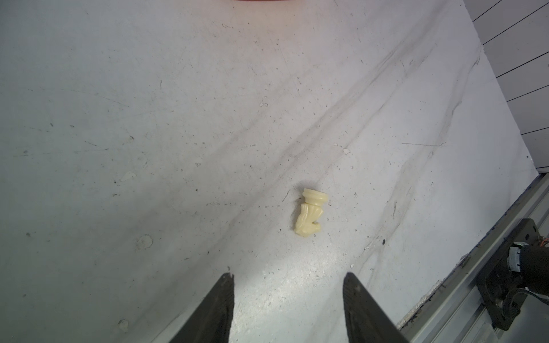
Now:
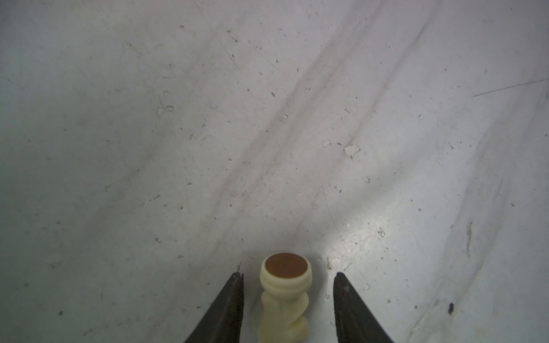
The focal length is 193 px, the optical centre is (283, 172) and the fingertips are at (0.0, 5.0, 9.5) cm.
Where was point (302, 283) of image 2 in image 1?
[322, 201]
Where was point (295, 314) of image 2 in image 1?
[316, 215]
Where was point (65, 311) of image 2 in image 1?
[199, 189]
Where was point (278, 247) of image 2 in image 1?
[308, 187]
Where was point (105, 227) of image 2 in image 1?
[226, 152]
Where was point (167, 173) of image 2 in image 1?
[260, 135]
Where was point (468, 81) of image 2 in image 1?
[400, 135]
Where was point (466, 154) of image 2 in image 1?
[396, 169]
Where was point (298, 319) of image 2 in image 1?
[315, 222]
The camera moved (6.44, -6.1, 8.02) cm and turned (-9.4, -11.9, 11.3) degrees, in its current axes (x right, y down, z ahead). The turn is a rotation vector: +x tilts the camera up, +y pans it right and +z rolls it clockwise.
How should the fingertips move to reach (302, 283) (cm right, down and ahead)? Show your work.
Match in image 1: (322, 201)
Lens distortion: small
Without the rotation = (322, 201) rotated by (9.4, 11.9, -11.3) degrees = (368, 157)
Disparity in y = 157 - 283 = -126 px
Pixels from centre = 157 - 172 = -15 px
Depth = (focal length · move down - pixels from centre · move ahead) / disparity = (193 · (-6.1) - (-15) · 8.02) / (-126) = (-1177.3 - (-120.3)) / (-126) = -1057 / (-126) = 8.4 cm
Right of the camera ≈ 0.8 cm
Down from the camera ≈ 4.5 cm
Offset = (right, down, depth) - fingertips = (0.8, 4.5, 8.4) - (0.0, 5.0, 9.5) = (0.8, -0.5, -1.1) cm
Would closing now pinch that exact spot? yes
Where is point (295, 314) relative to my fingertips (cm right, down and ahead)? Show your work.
Match in image 1: (316, 215)
Lens distortion: small
Without the rotation = (316, 215) rotated by (9.4, 11.9, -11.3) degrees = (363, 173)
Disparity in y = 173 - 314 = -141 px
Pixels from centre = 173 - 172 = 1 px
Depth = (focal length · move down - pixels from centre · move ahead) / disparity = (193 · (-6.1) - 1 · 8.02) / (-141) = (-1177.3 - 8.02) / (-141) = -1185.32 / (-141) = 8.4 cm
Right of the camera ≈ 0.5 cm
Down from the camera ≈ 5.8 cm
Offset = (right, down, depth) - fingertips = (0.5, 5.8, 8.4) - (0.0, 5.0, 9.5) = (0.5, 0.8, -1.1) cm
Would closing now pinch that exact spot? yes
